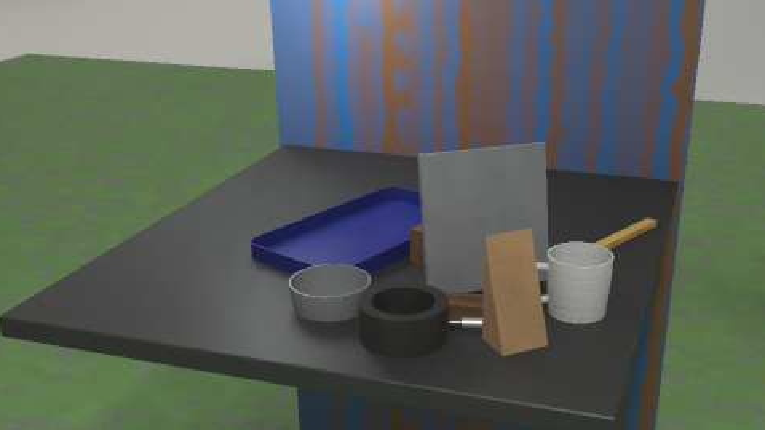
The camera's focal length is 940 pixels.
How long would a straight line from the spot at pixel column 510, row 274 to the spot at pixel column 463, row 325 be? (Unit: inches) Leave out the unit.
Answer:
3.8
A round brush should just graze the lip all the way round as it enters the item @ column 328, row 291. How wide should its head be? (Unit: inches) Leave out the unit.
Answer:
3.9
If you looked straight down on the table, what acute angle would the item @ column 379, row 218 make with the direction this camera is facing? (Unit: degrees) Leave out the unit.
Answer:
42
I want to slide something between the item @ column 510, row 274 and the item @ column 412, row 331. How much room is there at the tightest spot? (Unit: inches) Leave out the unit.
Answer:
1.6
